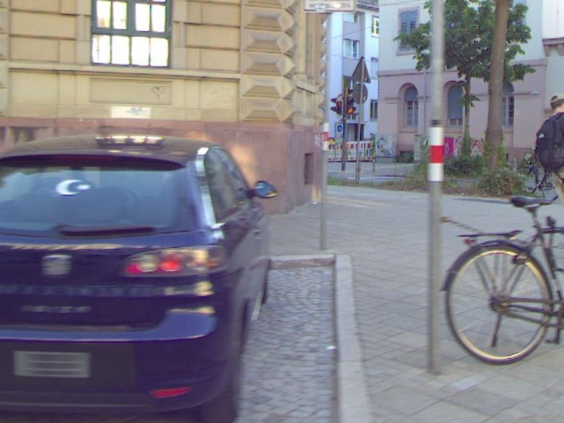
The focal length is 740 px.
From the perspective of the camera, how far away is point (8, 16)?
9695mm

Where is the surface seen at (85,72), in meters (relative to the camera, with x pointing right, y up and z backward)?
(-2.69, 1.83, -10.12)

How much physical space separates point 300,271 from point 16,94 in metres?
4.89

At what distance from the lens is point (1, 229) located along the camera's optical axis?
11.3 ft

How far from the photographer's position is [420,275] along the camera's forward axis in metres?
6.71

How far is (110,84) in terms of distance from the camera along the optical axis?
10.3 m

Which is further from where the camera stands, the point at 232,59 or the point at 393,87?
the point at 393,87

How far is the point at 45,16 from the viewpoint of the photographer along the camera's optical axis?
9848 mm

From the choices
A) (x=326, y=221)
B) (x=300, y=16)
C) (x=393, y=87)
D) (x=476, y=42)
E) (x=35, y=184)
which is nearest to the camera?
(x=35, y=184)

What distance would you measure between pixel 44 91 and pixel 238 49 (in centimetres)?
278

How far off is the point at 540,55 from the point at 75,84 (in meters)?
26.8

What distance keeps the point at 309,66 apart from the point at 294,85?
1402mm

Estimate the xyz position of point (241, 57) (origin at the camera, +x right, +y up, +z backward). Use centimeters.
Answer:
(-59, 219, -1083)

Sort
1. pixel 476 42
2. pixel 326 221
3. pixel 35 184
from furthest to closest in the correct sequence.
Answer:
pixel 476 42 > pixel 326 221 > pixel 35 184

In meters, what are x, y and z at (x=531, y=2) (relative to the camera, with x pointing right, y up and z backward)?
(11.07, 8.86, -32.14)

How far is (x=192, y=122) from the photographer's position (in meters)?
10.6

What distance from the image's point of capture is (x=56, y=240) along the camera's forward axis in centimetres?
342

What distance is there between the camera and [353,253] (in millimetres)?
7737

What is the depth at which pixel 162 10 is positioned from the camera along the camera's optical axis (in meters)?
10.5

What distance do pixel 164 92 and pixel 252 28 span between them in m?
1.58

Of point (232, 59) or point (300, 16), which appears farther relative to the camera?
point (300, 16)

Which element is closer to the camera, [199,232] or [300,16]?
[199,232]

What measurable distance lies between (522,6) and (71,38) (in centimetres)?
2706
